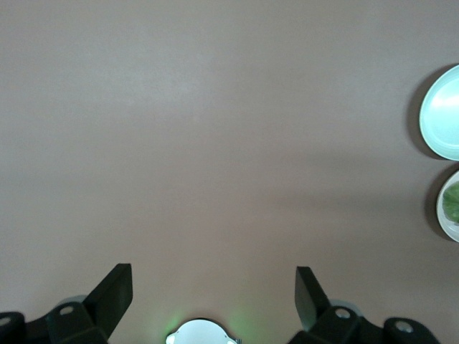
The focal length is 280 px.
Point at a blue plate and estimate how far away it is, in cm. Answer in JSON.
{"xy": [439, 116], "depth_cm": 57.2}
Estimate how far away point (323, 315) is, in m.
0.105
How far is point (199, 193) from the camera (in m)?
0.643
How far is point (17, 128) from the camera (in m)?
0.634
